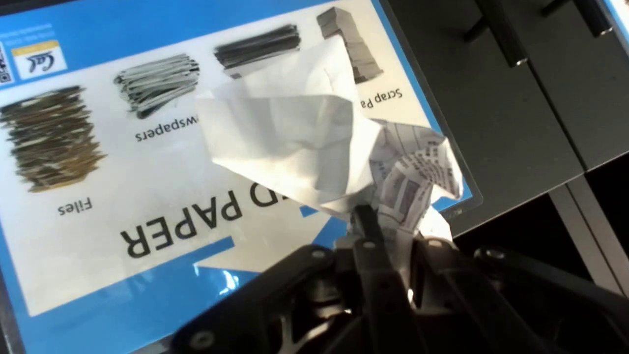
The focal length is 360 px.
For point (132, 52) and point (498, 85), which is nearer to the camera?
point (132, 52)

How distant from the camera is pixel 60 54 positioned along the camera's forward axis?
226 millimetres

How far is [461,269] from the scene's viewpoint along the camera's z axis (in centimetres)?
10.6

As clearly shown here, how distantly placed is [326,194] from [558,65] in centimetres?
25.6

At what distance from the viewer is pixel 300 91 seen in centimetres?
14.7

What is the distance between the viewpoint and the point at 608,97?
29.6cm

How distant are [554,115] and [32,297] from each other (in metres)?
0.371

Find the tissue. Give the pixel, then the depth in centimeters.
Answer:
(300,138), 15.4 centimeters

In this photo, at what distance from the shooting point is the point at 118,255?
20.8 cm

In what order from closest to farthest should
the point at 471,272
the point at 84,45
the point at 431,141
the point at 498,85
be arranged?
the point at 471,272, the point at 431,141, the point at 84,45, the point at 498,85

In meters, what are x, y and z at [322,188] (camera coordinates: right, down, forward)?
(0.003, 0.004, 0.159)

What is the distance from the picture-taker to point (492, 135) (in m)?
0.269

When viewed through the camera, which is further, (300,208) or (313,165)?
(300,208)

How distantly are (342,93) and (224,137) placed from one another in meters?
0.054

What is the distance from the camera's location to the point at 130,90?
0.748 feet

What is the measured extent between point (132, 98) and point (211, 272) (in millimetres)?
120

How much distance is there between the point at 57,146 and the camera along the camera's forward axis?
215mm

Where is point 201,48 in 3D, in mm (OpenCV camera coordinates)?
(-76, -87, 241)
